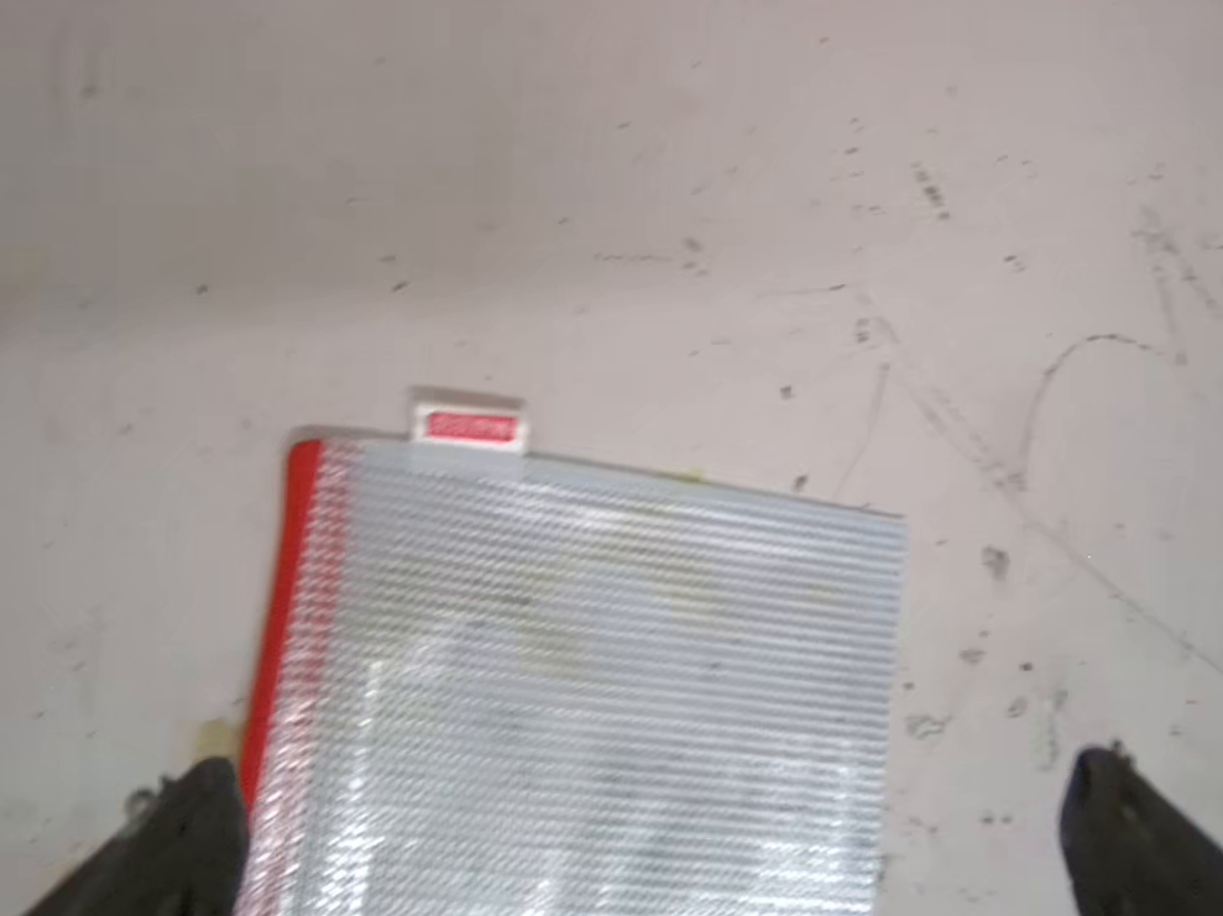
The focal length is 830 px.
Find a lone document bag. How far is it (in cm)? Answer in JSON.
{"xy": [576, 702], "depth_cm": 22.9}
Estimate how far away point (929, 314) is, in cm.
26.4
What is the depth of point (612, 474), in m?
0.238
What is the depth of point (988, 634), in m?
0.255
